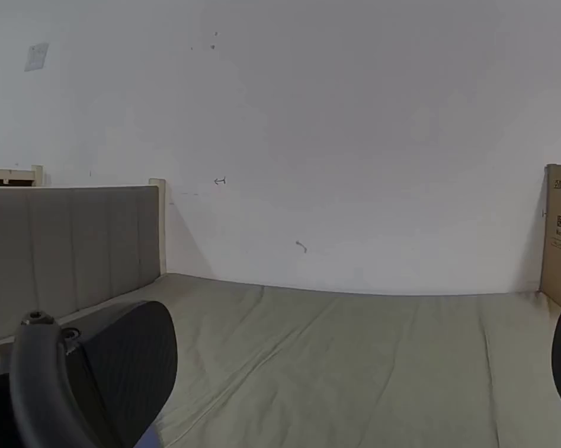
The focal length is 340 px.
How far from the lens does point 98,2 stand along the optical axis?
4.613 ft

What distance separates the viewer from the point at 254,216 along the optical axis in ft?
4.28

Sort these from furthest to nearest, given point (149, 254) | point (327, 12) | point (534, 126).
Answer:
point (149, 254) → point (327, 12) → point (534, 126)

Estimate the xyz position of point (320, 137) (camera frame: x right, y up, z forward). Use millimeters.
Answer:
(143, 316, 1195)

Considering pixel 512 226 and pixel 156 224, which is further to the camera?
pixel 156 224

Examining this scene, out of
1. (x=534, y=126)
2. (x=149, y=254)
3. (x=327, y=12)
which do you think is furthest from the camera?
(x=149, y=254)

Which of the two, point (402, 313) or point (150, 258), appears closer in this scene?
point (402, 313)

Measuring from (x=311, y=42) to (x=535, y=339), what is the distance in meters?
1.26

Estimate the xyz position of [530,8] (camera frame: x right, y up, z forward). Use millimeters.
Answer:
(978, 839, 878)

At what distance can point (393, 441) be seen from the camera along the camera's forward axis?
0.47 m

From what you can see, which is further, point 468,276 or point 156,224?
point 156,224

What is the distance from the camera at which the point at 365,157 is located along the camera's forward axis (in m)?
1.16

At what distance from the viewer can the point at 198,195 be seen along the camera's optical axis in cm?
135.7

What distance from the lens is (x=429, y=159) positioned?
1.10 meters

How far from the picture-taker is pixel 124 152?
1435 mm

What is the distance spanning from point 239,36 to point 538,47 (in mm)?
1231

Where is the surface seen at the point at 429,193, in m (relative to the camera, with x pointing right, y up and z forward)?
(0.529, 0.096, 1.119)

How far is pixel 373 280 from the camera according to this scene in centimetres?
121.8

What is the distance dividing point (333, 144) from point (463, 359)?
0.83 m

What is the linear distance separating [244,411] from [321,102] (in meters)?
1.02

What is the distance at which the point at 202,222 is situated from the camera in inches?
53.87

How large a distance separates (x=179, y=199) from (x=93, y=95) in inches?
28.32

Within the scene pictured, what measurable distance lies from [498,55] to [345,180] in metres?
0.78
